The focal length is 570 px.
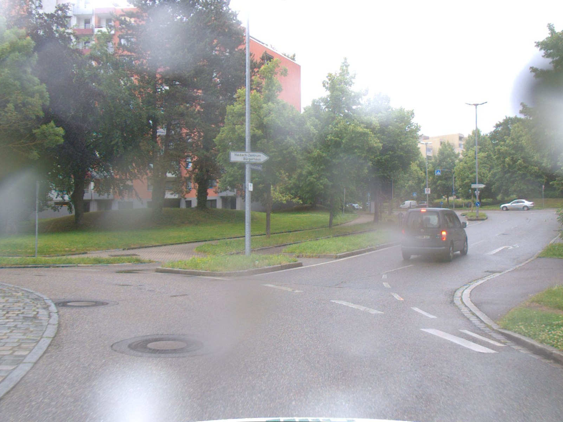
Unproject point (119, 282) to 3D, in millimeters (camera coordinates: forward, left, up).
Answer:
(13149, 3753, -1589)

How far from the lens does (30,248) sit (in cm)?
2644

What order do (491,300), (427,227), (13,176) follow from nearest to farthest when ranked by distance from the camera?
(491,300), (427,227), (13,176)

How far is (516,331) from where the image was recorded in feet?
25.7

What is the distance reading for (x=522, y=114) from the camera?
23.6 metres

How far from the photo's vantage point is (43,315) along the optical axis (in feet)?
26.3

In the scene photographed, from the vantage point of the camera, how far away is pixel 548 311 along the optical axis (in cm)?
871

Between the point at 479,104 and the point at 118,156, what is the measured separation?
33.4 meters

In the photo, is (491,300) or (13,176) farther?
(13,176)

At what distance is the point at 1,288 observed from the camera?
10.7 meters

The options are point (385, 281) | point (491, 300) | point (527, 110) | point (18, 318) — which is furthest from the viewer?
point (527, 110)

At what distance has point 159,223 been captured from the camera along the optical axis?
4350 centimetres

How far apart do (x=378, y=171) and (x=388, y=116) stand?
4567mm

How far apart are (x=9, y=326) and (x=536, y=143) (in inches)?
846

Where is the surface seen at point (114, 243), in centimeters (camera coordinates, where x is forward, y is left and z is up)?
(2908, 852, -159)

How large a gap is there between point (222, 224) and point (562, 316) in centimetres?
3753

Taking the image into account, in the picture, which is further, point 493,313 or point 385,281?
point 385,281

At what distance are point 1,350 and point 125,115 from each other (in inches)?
1406

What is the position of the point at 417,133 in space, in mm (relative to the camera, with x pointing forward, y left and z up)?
(49426, -11866, 6413)

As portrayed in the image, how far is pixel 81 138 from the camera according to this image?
33.9 m

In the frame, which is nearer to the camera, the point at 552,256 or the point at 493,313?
the point at 493,313

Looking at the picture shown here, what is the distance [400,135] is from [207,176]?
1654 cm

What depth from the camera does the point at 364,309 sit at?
9.72 metres
